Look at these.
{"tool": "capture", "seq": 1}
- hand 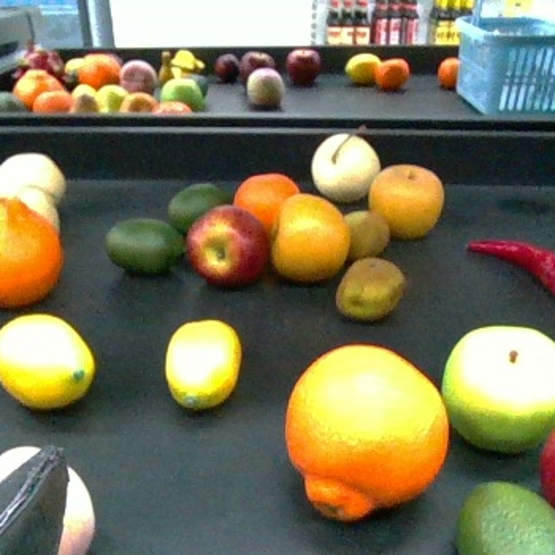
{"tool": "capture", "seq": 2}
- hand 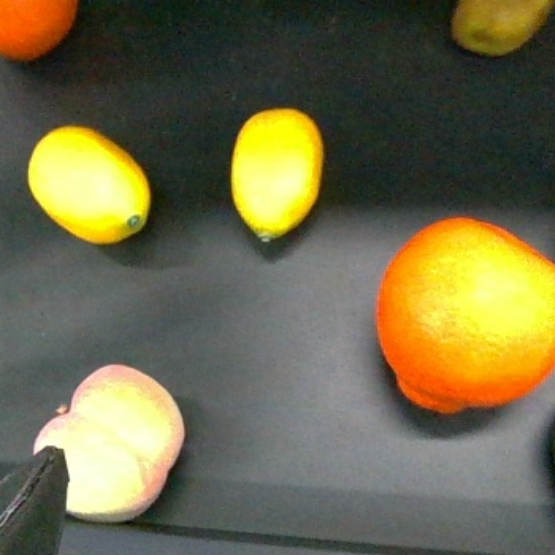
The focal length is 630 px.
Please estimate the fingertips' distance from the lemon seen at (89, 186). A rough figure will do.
0.31 metres

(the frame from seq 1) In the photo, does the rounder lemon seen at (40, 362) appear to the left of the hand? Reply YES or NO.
YES

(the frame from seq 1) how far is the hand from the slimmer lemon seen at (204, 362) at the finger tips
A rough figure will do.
0.38 metres

